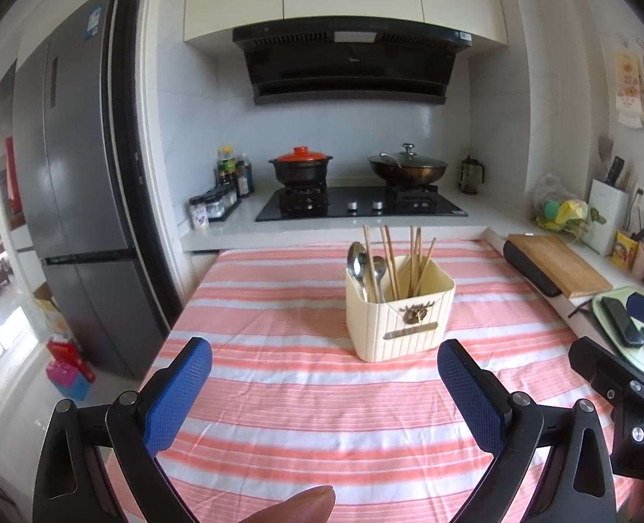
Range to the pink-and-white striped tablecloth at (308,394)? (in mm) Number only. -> 374
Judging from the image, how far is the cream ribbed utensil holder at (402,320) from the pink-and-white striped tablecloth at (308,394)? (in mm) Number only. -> 182
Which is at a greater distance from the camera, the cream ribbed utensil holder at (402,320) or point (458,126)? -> point (458,126)
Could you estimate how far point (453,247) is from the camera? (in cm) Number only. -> 77
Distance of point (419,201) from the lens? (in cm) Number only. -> 99
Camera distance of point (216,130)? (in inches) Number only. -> 43
